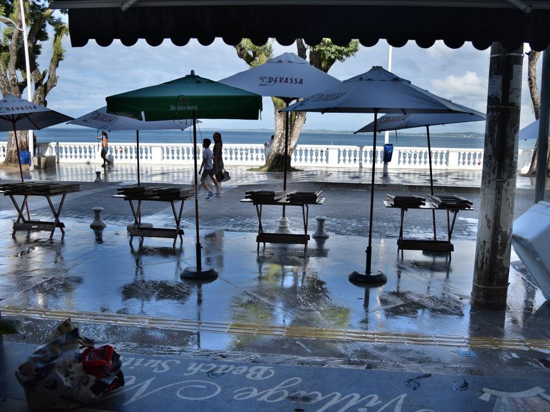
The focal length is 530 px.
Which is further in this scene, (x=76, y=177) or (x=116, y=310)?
(x=76, y=177)

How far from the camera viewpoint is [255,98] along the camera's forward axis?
640cm

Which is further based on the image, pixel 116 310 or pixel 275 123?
pixel 275 123

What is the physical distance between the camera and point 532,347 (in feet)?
16.8

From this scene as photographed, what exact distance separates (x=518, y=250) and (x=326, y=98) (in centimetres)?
311

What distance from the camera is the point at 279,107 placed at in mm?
22579

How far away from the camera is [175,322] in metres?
5.67

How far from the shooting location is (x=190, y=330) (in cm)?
543

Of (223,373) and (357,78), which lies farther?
(357,78)

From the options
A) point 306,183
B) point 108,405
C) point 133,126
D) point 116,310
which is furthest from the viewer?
point 306,183

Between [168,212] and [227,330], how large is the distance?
777 cm

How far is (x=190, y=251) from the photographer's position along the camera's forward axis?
8.87 metres

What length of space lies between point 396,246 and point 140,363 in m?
5.88

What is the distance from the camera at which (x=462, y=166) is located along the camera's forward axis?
2629 centimetres

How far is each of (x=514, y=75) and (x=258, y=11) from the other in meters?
3.17

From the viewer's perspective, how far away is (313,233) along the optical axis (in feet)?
32.9

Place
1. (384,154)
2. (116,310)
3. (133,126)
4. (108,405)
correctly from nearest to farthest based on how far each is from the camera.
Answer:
(108,405), (116,310), (133,126), (384,154)

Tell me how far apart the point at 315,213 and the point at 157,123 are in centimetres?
453

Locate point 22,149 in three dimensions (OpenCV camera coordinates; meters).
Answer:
(-12.19, -2.71, 25.84)

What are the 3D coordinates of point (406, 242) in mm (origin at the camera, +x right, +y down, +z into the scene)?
(2113, 584, 8512)

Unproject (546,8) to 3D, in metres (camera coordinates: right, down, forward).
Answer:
(2.24, -1.63, 4.33)

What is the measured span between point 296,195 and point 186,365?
183 inches

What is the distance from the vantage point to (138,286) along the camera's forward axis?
274 inches
